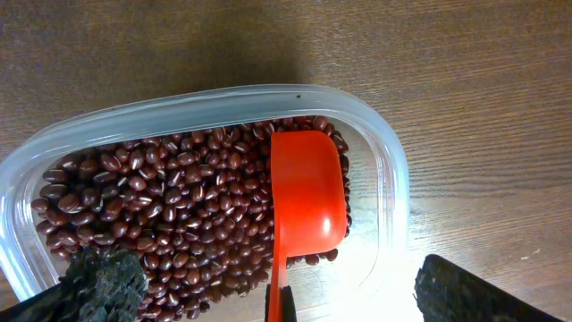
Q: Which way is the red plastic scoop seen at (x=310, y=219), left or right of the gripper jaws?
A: I'd say right.
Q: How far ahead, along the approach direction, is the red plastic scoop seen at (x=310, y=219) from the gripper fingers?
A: Still 29 mm.
